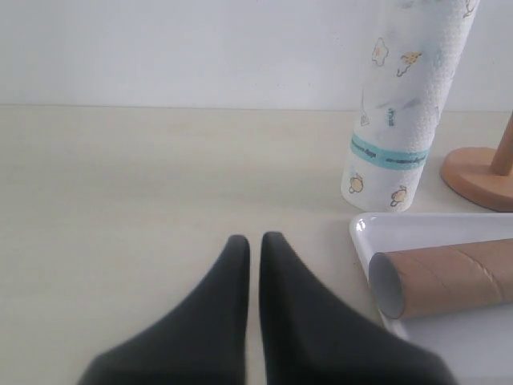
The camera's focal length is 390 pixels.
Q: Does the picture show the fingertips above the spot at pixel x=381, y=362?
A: yes
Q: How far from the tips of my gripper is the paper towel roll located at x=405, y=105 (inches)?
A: 12.0
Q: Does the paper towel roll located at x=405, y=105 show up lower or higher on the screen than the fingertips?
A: higher
